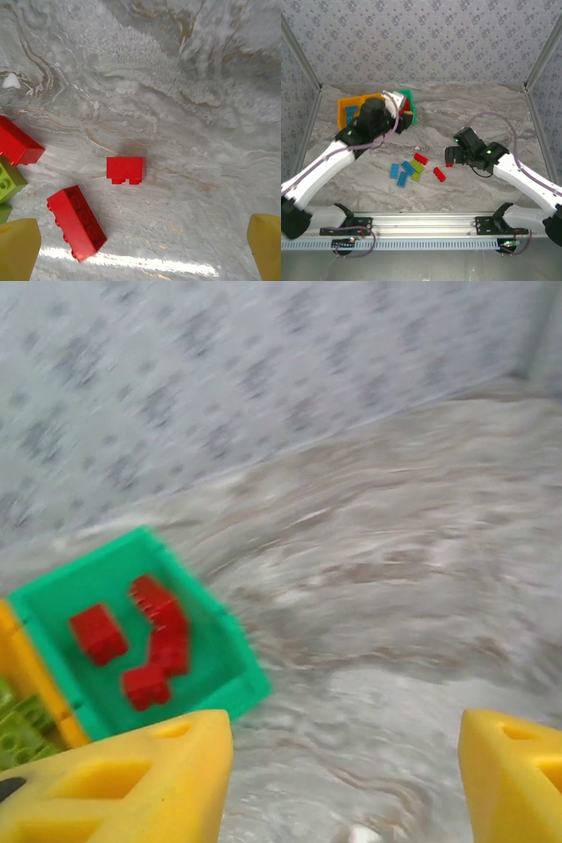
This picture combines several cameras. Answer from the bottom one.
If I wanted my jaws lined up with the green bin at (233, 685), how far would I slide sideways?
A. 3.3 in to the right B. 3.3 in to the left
B

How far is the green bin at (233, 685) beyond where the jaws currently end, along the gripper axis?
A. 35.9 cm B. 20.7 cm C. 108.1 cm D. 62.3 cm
B

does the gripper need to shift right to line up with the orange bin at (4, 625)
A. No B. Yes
A

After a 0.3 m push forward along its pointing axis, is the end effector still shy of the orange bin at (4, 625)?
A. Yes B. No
B

